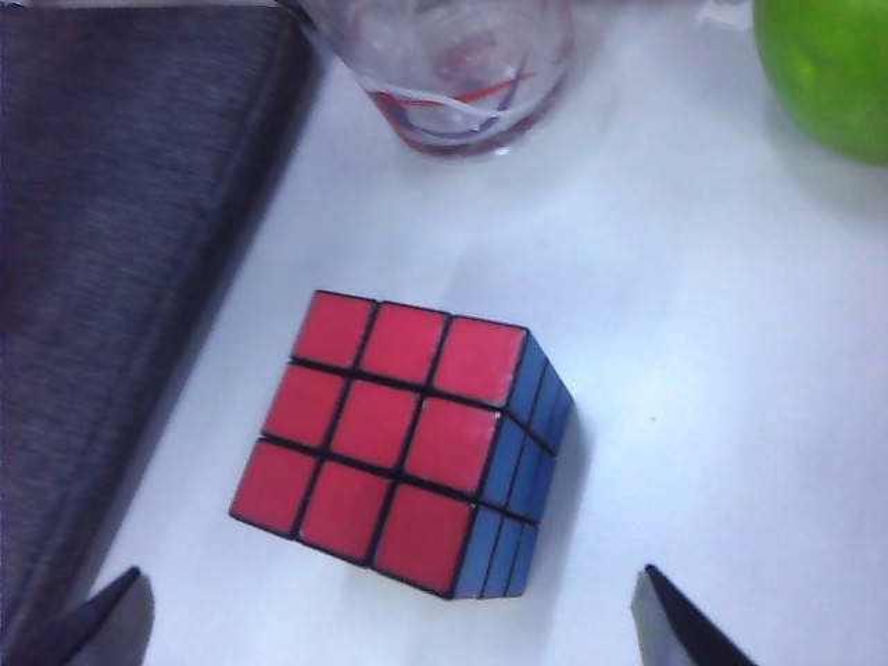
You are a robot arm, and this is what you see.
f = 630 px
* **the cube at (405, 454) camera range (m):** 0.13
